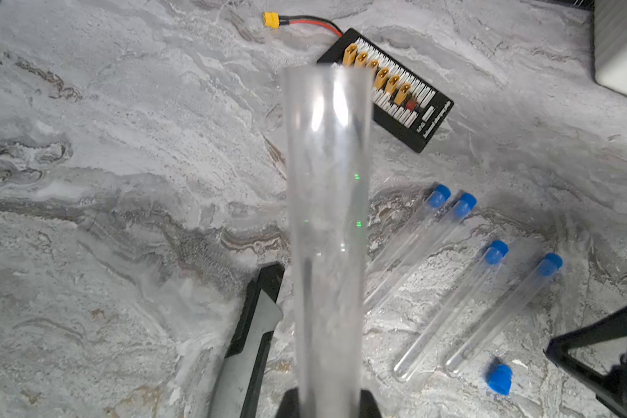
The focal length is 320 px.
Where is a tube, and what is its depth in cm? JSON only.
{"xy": [516, 301], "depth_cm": 30.5}
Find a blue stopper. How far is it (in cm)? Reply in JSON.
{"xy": [500, 379], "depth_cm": 27.2}
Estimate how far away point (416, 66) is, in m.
0.387
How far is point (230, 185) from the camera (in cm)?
29.8
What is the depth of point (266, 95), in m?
0.337
